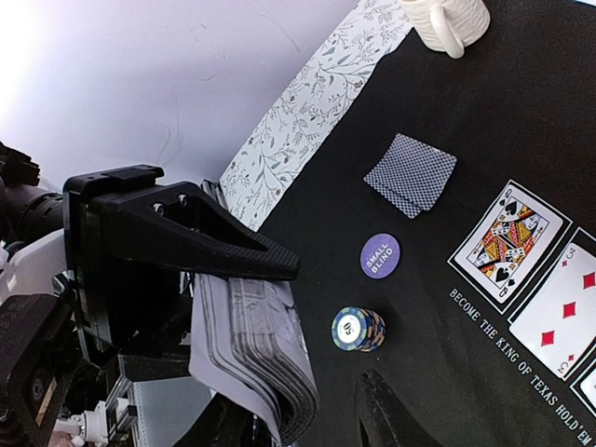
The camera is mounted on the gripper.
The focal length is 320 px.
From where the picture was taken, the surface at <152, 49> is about 50.9 cm away.
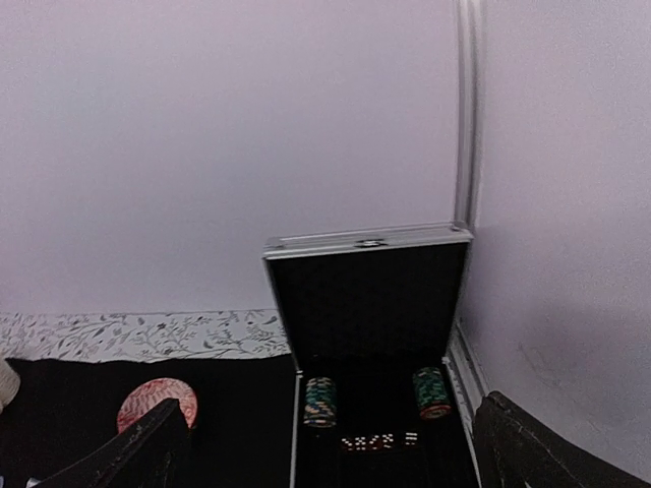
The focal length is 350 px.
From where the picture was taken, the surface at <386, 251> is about 32.7 cm away.
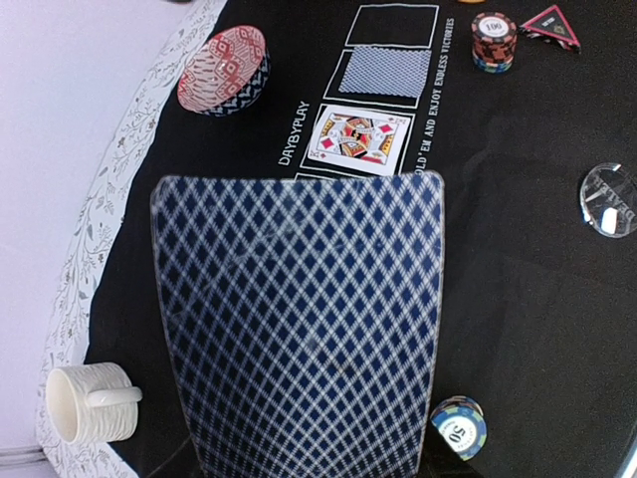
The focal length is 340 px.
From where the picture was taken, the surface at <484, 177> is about 24.8 cm away.
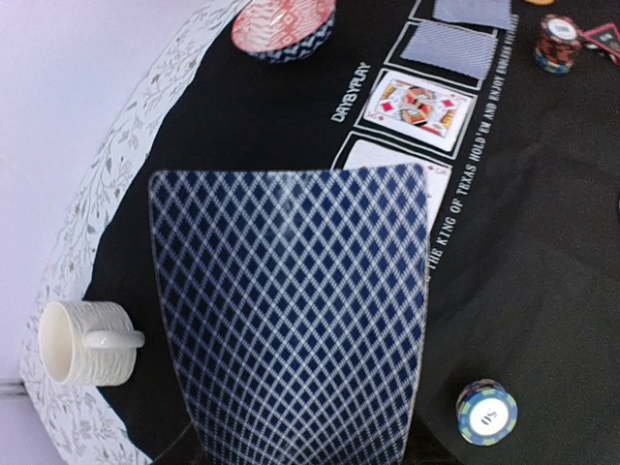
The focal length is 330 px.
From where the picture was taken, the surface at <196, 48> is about 41.8 cm away.
